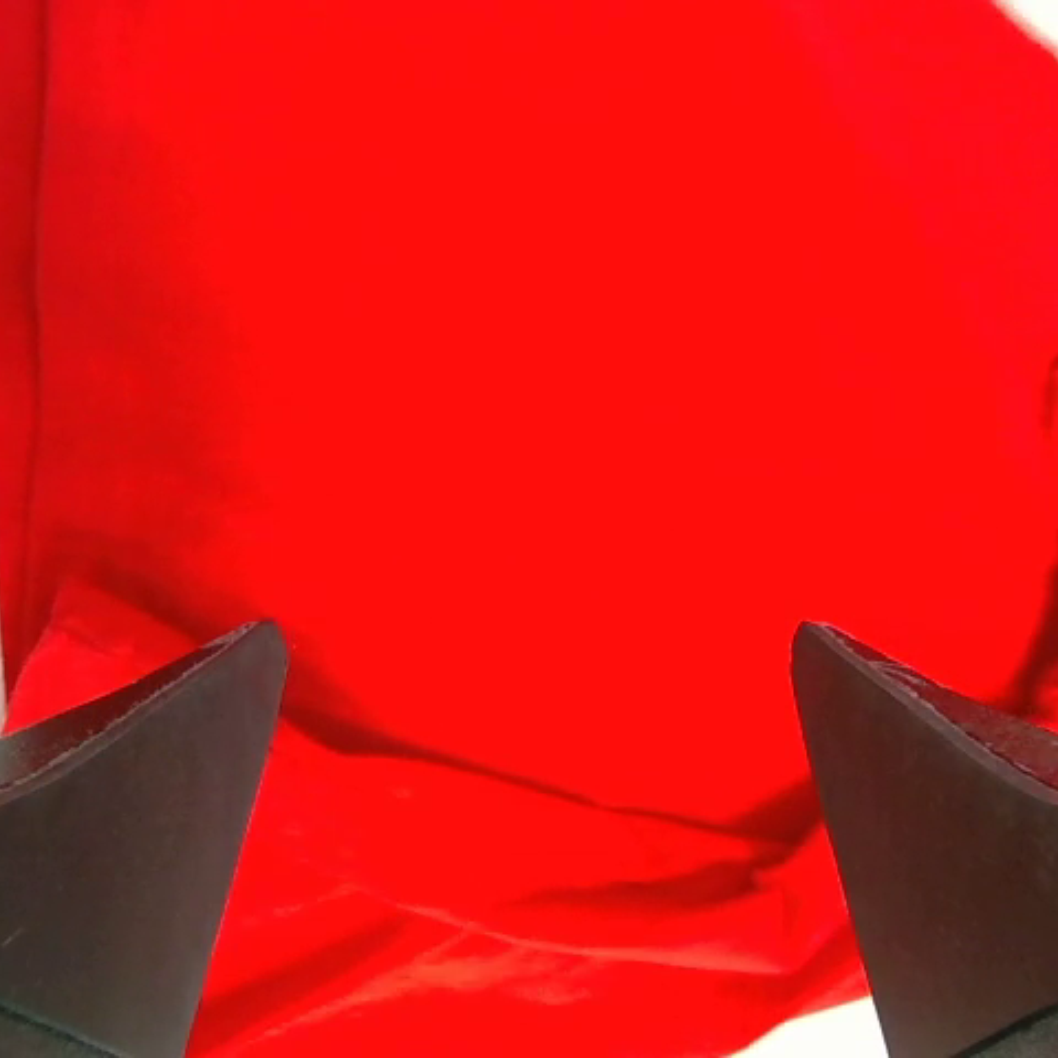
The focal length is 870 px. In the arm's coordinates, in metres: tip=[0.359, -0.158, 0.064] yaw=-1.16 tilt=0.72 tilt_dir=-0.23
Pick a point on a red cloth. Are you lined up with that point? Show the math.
Red cloth: pixel (534, 351)
Where the gripper would land if lowered vertically: (426, 552)
Offset right in the picture ≈ 0.026 m
Offset up in the picture ≈ 0.043 m
Picture right, in the arm's axes = (cos(yaw), sin(yaw)) = (cos(-1.16), sin(-1.16)) = (0.399, -0.917)
Picture up, in the arm's axes = (-sin(yaw), cos(yaw)) = (0.917, 0.399)
Move = offset right · picture right + offset up · picture up = 0.026 · (0.399, -0.917) + 0.043 · (0.917, 0.399) = (0.050, -0.007) m
Target = tip + move = (0.359, -0.158) + (0.050, -0.007) = (0.409, -0.165) m
Length of the move = √(0.050² + (-0.007)²) = 0.050 m
Lined up (within 0.02 m)? 0.050 ≥ 0.02, so no
